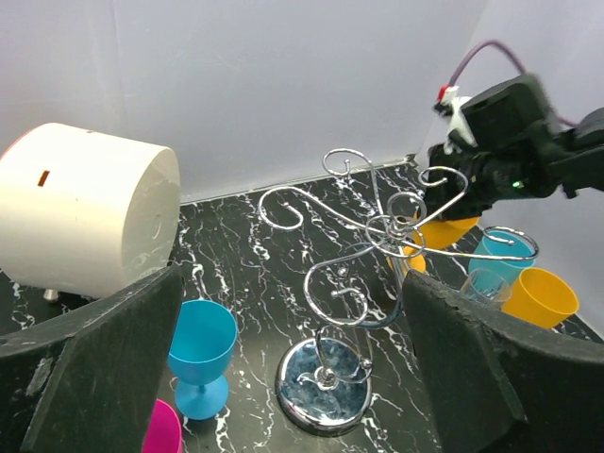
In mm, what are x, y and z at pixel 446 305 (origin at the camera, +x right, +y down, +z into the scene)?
(43, 22, 105)

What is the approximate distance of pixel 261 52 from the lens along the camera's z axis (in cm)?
68.8

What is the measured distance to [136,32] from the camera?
577mm

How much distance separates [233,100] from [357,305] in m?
0.457

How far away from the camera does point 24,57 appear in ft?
1.739

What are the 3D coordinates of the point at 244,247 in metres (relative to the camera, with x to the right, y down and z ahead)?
(-0.099, 0.037, 0.732)

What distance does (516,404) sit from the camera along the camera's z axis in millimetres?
72

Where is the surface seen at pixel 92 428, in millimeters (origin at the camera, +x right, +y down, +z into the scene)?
(-47, 47, 85)

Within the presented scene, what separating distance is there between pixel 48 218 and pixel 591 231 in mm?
925

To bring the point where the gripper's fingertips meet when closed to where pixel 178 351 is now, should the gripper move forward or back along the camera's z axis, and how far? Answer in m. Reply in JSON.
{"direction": "forward", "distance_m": 0.308}

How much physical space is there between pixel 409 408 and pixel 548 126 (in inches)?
16.75

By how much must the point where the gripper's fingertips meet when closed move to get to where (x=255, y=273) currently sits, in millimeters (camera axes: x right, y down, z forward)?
(-72, 64, 541)

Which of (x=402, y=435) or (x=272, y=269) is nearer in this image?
(x=402, y=435)

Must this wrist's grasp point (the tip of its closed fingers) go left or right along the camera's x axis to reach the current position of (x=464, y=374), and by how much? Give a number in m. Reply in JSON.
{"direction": "right", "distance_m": 0.045}

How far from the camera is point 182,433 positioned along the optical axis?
1.574 ft

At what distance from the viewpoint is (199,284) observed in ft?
2.144

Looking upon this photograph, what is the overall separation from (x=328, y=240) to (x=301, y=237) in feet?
0.191

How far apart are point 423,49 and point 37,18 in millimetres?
742

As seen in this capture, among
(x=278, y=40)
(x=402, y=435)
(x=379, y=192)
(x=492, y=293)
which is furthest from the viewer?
(x=379, y=192)

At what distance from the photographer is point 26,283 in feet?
1.668

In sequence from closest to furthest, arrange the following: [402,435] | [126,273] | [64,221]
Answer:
1. [64,221]
2. [126,273]
3. [402,435]

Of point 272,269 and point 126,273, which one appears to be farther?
point 272,269

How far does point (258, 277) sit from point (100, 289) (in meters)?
0.271

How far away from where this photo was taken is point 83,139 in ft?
1.615

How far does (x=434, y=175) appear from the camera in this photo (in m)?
0.459

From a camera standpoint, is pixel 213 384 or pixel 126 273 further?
pixel 213 384

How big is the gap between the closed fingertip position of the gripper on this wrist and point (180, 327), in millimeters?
341
